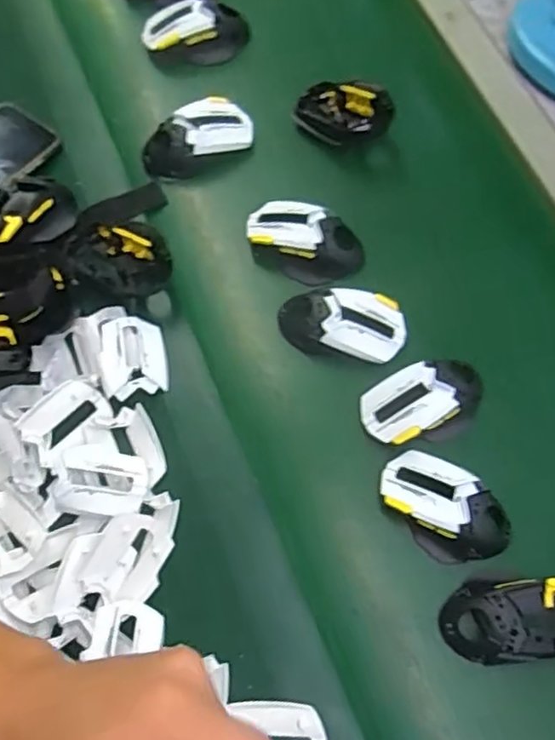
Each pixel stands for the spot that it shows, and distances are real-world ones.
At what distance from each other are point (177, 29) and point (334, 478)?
0.540 meters

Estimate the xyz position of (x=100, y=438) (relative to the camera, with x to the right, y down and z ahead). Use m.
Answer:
(-0.158, 0.064, 0.596)

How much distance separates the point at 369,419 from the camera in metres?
0.589

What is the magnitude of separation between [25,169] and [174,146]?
151 millimetres

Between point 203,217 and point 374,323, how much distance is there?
217 millimetres

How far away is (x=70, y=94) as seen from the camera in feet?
2.536

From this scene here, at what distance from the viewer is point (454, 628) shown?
1.683ft

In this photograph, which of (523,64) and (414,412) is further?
(523,64)

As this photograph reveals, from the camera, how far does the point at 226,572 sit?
1.821 ft

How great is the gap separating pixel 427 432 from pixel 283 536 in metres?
0.164

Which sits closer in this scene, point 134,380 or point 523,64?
point 134,380

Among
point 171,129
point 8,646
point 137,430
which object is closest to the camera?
point 8,646

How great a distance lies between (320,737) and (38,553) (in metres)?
0.272

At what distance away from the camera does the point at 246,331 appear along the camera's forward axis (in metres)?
0.654

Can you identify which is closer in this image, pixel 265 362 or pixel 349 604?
pixel 349 604

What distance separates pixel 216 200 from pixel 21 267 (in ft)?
0.684

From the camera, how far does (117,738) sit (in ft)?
0.808

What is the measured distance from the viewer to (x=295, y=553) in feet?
1.842

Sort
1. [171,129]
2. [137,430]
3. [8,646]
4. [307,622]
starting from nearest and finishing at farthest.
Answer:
[8,646] → [307,622] → [137,430] → [171,129]

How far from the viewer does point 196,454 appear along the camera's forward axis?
596mm

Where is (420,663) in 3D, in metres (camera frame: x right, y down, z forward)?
(0.116, 0.240, 0.510)

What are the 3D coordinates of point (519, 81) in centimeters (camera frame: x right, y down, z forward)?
(27.3, -32.1, 75.1)

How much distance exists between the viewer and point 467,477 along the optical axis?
1.799ft
